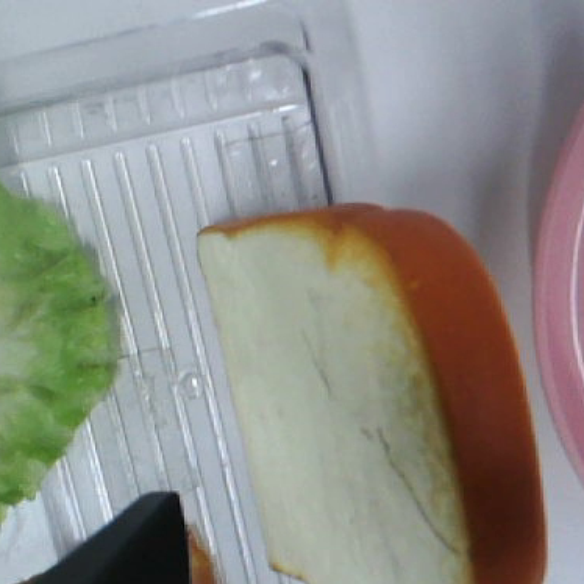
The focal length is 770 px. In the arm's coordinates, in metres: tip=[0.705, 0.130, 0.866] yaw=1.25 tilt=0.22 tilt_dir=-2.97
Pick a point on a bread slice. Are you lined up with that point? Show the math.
Bread slice: at (372, 367)
Going straight down, the gripper lands at: (398, 491)
Offset right in the image ≈ -0.005 m
Offset up in the image ≈ 0.022 m
Image right, in the arm's axes = (cos(yaw), sin(yaw)) = (cos(1.25), sin(1.25)) = (0.315, 0.949)
Image up, in the arm's axes = (-sin(yaw), cos(yaw)) = (-0.949, 0.315)
Move = offset right × image right + offset up × image up = -0.005 × (0.315, 0.949) + 0.022 × (-0.949, 0.315) = (-0.022, 0.002) m
Goal = tip + move = (0.705, 0.130) + (-0.022, 0.002) = (0.683, 0.132) m
Length of the move = √((-0.022)² + 0.002²) = 0.022 m
Lined up (within 0.02 m)? 0.022 ≥ 0.02, so no
